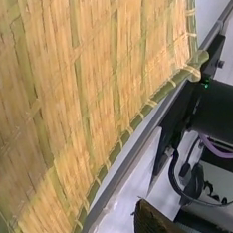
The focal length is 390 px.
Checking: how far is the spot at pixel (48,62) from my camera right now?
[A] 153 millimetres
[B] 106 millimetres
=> A
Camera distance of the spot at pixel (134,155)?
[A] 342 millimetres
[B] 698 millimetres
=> A
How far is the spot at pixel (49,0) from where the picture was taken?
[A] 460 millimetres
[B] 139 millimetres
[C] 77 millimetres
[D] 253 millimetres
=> B
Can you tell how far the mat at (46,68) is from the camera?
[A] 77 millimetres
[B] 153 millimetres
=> B
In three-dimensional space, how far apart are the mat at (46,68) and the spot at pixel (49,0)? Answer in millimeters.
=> 26 millimetres
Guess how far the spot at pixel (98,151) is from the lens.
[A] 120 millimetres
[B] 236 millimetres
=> B
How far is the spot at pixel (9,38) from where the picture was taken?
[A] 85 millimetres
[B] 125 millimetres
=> B
